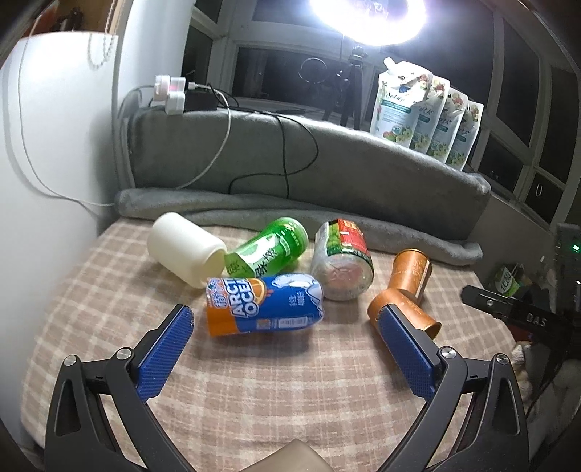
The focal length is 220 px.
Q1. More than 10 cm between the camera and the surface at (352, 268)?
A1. yes

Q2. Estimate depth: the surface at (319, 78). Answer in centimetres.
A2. 88.5 cm

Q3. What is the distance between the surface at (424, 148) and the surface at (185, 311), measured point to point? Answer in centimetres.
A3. 59.2 cm

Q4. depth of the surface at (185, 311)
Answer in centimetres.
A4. 9.9 cm

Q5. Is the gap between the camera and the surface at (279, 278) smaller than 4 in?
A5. no

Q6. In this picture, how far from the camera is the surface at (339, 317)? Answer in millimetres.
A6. 276 mm

